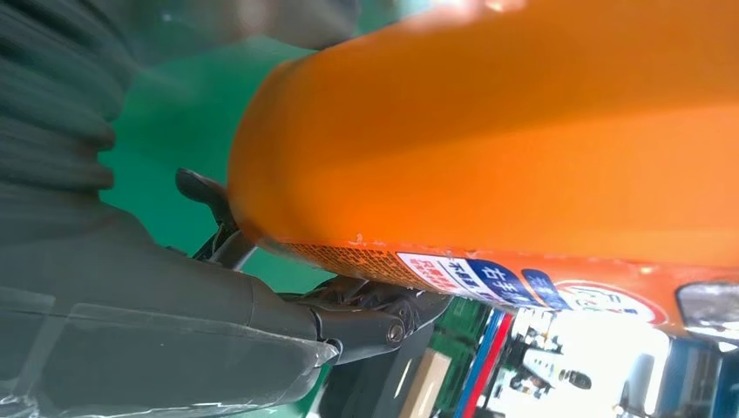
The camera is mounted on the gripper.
Find the depth of the surface at (143, 192). (Unit: cm) -> 32.2 cm
How far off is the surface at (208, 151) from the surface at (205, 138) in cm? -> 1.4 cm
The surface at (205, 138) vs the surface at (400, 357), which is nearer the lens? -> the surface at (205, 138)
